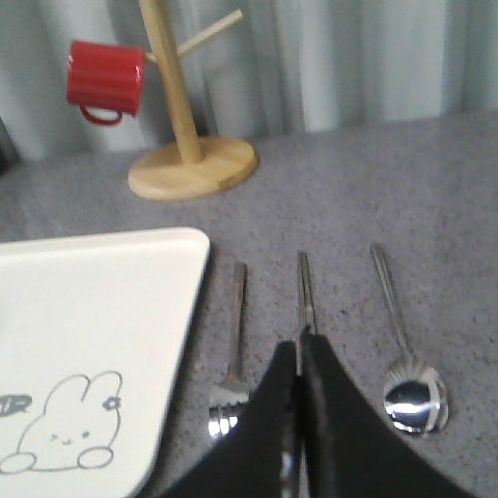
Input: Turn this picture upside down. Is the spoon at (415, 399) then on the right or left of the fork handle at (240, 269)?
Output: Left
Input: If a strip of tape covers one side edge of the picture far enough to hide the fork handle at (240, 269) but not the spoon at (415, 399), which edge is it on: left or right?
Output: Left
